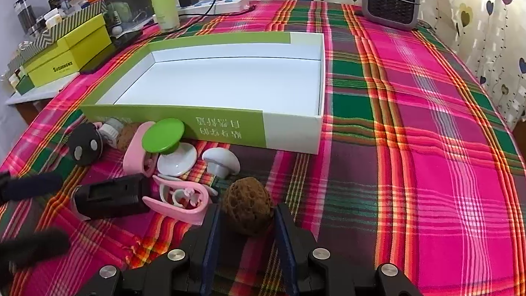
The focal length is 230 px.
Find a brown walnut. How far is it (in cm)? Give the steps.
Position in the image: (246, 202)
Endpoints: (236, 180), (260, 234)
Size in pixels = sqrt((260 - 236)**2 + (234 - 180)**2) = 59 px
Actual size ~ 3.2 cm
Distance from the camera = focal length * actual size / size in pixels = 230 * 3.2 / 59 = 12.5 cm
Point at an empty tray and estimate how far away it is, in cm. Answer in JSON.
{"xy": [292, 127], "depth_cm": 14.4}
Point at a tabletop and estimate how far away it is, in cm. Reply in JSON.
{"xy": [433, 164], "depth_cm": 13.3}
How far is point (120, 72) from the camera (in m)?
0.246
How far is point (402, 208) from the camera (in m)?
0.118
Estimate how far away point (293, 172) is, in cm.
15.2
